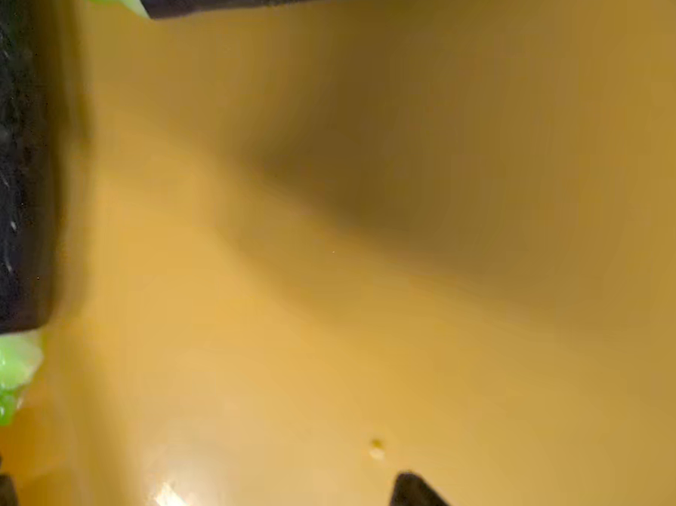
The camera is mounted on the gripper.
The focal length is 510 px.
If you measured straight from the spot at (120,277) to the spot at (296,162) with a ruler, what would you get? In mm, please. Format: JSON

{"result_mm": 66}

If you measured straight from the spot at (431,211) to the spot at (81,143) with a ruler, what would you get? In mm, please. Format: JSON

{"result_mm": 110}

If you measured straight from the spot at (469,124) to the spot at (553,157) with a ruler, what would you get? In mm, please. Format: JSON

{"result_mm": 22}

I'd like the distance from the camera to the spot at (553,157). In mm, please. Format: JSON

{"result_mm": 151}

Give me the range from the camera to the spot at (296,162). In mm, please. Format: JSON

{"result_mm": 152}

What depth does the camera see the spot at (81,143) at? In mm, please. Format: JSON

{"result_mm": 150}

